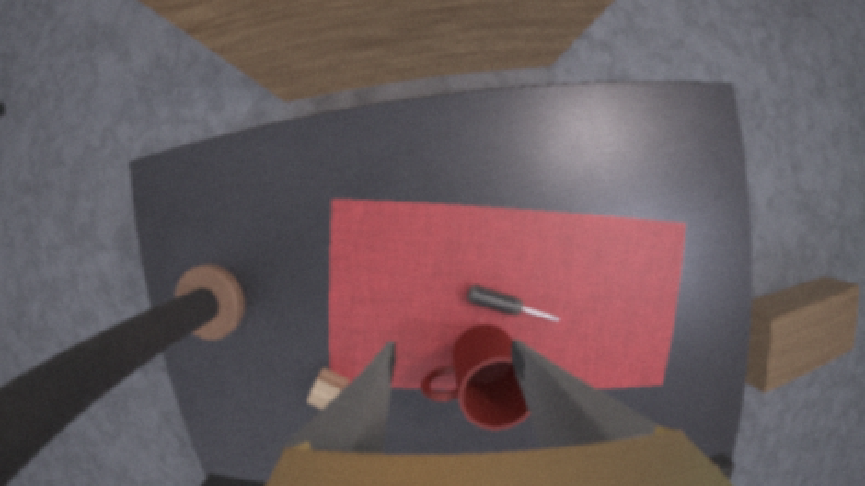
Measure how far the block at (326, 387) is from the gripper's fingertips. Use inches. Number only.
13.0
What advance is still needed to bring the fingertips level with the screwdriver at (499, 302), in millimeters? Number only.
283
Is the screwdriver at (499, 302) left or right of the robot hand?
right
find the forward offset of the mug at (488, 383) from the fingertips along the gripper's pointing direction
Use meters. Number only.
0.292
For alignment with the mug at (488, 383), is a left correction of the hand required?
No
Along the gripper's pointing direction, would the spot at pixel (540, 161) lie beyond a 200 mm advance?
Yes
